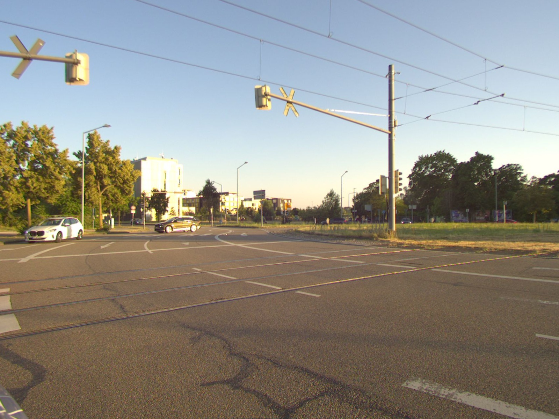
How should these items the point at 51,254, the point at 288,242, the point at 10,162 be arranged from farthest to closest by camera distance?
the point at 10,162 > the point at 288,242 > the point at 51,254

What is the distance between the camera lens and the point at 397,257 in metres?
11.4

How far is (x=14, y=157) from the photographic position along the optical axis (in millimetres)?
25110

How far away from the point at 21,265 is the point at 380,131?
15.9 m

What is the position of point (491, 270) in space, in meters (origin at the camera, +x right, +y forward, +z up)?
(5.15, 8.76, -1.43)

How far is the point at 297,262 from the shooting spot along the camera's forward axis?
1047cm

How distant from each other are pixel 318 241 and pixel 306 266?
28.8 feet

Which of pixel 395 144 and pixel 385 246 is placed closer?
pixel 385 246

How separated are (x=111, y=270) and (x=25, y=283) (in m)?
2.21

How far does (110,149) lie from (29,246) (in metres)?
22.4

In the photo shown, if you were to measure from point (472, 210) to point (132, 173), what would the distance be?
7307cm

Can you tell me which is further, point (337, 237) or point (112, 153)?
point (112, 153)

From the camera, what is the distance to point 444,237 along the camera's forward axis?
19.2 metres

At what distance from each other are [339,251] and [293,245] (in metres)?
3.32

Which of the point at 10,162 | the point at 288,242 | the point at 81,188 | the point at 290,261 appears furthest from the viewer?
the point at 81,188

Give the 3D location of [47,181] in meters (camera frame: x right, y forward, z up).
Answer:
(-18.36, 26.77, 2.13)

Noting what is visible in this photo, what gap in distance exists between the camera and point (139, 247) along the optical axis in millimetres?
17231

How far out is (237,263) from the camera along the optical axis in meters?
10.5

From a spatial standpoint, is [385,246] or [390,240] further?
[390,240]

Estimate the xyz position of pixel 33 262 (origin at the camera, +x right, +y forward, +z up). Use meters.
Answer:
(-8.51, 11.65, -1.77)

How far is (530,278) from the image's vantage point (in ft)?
25.3

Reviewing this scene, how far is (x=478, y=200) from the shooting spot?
77.0 metres

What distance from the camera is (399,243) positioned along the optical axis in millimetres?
16392
